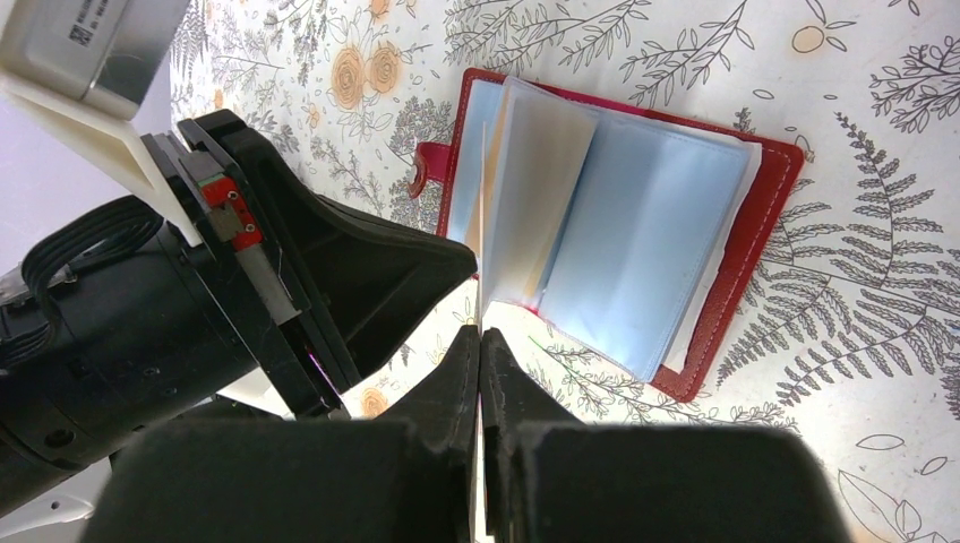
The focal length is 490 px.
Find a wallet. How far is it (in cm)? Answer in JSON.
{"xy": [611, 200], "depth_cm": 20.0}
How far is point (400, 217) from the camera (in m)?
0.310
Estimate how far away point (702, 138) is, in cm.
17.4
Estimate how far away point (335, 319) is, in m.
0.178
